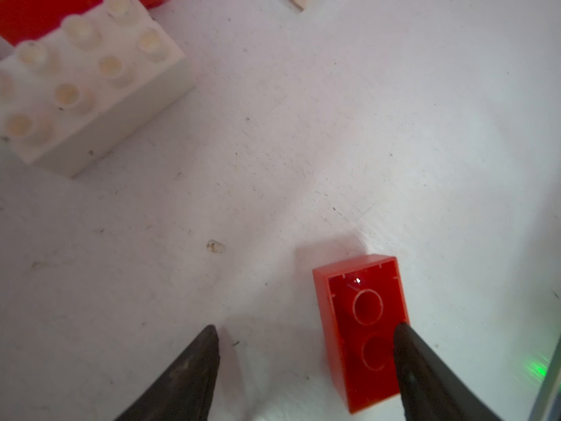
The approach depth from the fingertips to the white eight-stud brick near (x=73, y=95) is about 2.9 cm.
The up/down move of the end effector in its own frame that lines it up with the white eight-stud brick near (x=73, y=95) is 8.3 cm up.
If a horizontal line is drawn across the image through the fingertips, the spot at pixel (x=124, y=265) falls above it.
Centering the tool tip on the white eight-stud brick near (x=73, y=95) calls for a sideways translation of 7.8 cm left.
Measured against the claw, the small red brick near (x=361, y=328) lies right.
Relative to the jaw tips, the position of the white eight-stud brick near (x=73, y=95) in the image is higher.
